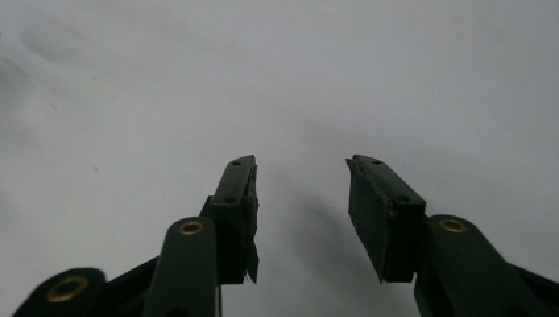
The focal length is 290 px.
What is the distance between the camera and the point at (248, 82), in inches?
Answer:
6.3 inches.
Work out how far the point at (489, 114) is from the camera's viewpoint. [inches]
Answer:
5.4 inches.
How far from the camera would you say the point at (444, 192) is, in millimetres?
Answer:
124 millimetres.
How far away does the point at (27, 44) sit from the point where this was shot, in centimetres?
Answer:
19.2 centimetres.
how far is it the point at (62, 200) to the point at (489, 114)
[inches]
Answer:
8.4 inches.
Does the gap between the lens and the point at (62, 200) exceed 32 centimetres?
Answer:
No.
